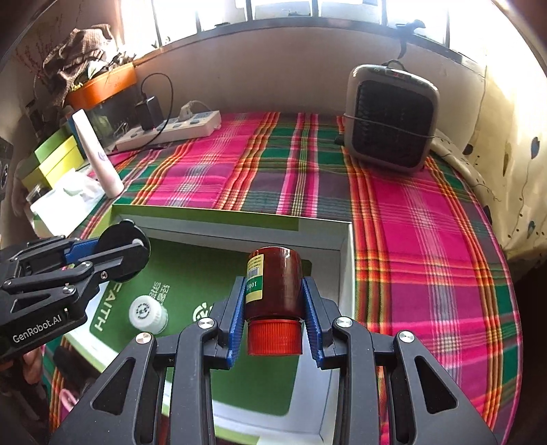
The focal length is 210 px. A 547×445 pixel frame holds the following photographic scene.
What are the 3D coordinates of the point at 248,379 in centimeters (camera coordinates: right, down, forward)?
(-1.5, 9.7, 11.1)

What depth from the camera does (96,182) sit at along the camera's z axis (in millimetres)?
261

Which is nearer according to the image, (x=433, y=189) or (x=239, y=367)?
(x=239, y=367)

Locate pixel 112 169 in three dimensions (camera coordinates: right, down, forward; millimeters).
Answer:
(-235, -89, 236)

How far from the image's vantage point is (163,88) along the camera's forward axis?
17.05 inches

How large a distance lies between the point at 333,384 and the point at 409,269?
11.4 cm

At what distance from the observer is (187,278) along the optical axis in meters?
0.162

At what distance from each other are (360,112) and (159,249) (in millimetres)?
266

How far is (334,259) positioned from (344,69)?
0.383m

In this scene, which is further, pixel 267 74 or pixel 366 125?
pixel 267 74

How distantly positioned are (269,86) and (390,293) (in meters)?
0.447

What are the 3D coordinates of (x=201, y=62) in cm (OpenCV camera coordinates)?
(-17.0, -40.5, 37.1)

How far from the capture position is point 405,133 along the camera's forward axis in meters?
0.193

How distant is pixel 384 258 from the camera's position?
162 mm

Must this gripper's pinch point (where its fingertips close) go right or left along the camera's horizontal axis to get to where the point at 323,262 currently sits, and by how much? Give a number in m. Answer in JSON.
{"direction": "right", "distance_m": 0.039}

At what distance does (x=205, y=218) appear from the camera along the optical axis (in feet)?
0.553

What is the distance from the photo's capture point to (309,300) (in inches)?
3.76

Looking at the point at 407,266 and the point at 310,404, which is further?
the point at 407,266

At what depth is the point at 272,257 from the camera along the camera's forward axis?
0.108m

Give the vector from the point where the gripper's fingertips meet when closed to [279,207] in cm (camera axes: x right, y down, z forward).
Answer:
(0.6, -5.9, 8.0)

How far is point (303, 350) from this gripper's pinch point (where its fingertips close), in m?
0.048

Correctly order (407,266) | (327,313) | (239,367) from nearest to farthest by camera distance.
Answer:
(327,313)
(239,367)
(407,266)

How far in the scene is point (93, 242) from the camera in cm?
11.5

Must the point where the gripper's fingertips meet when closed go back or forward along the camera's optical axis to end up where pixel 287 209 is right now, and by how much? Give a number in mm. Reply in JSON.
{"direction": "forward", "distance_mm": 79}

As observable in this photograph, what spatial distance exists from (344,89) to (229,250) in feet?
1.276

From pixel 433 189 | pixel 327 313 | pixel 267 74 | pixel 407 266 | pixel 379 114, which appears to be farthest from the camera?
pixel 267 74

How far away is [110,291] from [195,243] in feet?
0.337
